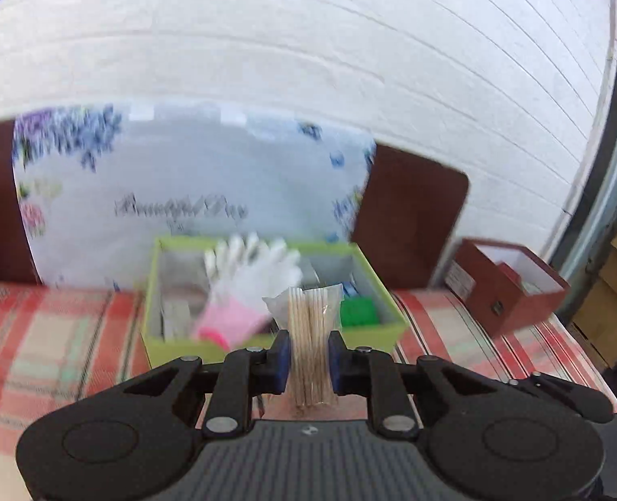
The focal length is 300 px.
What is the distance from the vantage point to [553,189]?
57.6 centimetres

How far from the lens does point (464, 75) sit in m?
0.366

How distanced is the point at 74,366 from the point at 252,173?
1.044ft

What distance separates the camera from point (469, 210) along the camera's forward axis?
20.54 inches

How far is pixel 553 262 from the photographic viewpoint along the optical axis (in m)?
0.737

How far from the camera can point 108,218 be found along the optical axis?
1.043 feet

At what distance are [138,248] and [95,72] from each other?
24.1 cm

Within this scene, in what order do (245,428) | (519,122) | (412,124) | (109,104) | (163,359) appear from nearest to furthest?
1. (245,428)
2. (163,359)
3. (109,104)
4. (412,124)
5. (519,122)

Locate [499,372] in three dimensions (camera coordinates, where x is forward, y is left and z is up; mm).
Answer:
(393, -317, -199)

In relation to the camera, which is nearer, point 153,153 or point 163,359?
point 163,359

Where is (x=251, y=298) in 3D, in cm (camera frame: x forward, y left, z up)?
(29.3, 5.7, -4.8)

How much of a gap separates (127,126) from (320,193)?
25.7 cm

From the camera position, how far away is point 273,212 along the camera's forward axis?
1.270ft

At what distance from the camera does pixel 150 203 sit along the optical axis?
0.329 m

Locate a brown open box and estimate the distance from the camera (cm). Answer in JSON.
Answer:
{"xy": [511, 290], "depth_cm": 42.3}

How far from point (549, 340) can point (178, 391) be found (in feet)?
2.415

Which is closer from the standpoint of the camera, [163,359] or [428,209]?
[163,359]

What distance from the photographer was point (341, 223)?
428 millimetres

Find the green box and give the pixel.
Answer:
[260,341]
